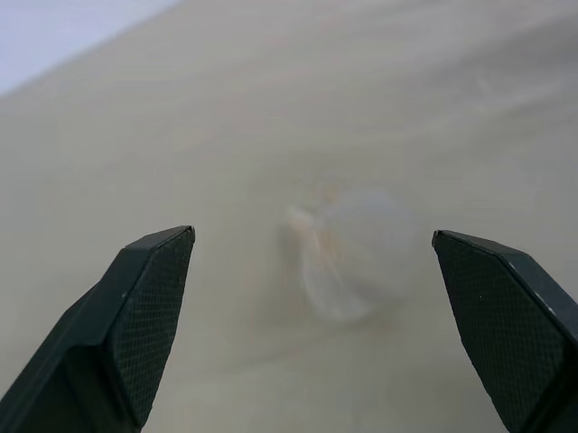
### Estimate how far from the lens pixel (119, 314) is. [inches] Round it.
2 in

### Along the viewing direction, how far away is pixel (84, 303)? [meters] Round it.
0.06 m

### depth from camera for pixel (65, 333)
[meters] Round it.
0.06 m

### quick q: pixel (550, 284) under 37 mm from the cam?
No

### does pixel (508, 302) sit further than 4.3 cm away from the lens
Yes

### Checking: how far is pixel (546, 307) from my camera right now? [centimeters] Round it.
6 cm

